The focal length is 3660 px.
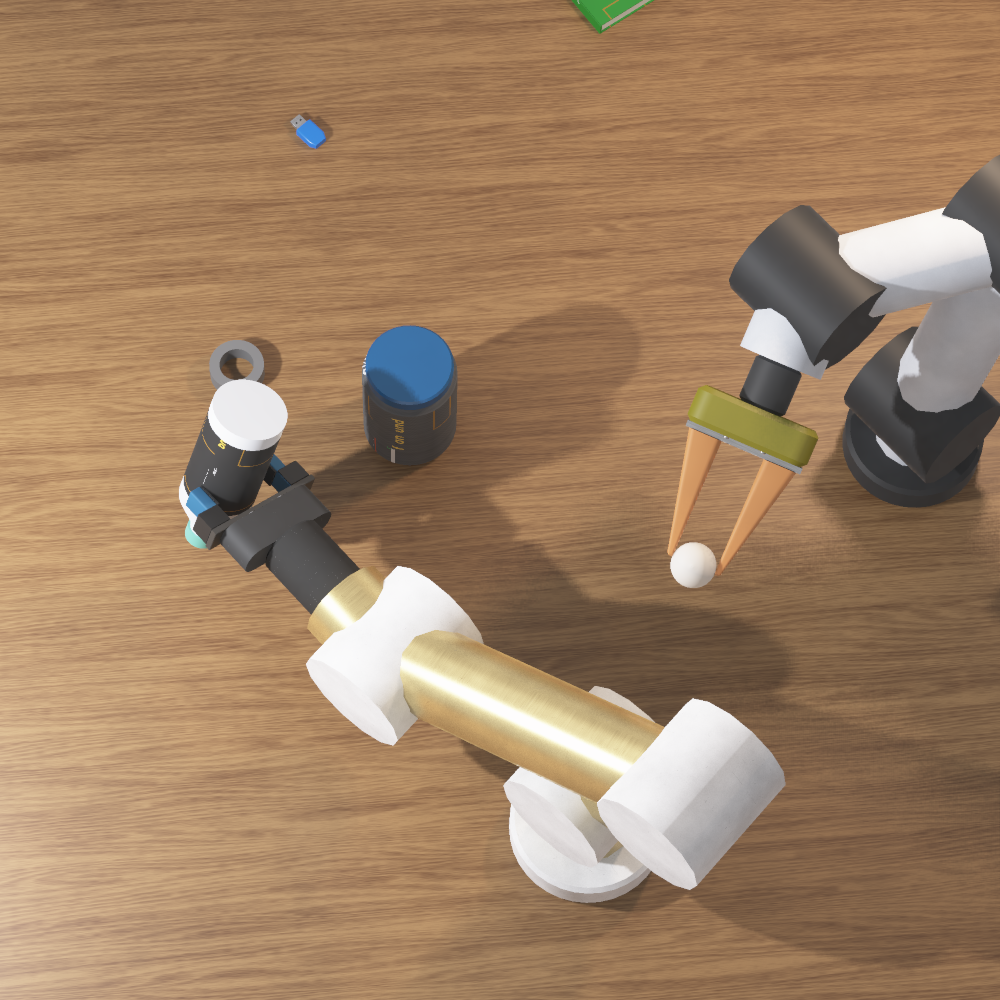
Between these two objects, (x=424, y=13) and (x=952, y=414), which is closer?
(x=952, y=414)

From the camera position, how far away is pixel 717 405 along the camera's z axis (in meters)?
3.139

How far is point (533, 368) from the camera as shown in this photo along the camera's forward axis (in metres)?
3.443

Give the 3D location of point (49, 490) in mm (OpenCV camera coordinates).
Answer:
(-416, -9, 3383)

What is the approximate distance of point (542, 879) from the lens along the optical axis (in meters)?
3.212

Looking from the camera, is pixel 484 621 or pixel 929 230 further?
pixel 484 621

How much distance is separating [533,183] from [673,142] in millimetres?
143

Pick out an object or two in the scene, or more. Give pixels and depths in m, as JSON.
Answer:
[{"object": "bottle", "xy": [234, 448], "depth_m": 3.155}]

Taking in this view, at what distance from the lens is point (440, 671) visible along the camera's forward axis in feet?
10.131

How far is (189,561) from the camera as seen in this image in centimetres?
335.8

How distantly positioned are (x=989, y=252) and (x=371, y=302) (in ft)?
2.132

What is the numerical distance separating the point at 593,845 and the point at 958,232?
0.604 metres

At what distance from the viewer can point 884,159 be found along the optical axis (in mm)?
3540

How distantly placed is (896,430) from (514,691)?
0.482 meters

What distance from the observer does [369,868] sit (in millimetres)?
3243

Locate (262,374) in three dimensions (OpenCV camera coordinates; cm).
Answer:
(-22.2, -11.7, 341.9)

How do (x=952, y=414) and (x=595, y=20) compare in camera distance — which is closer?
(x=952, y=414)

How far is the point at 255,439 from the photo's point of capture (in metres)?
3.146
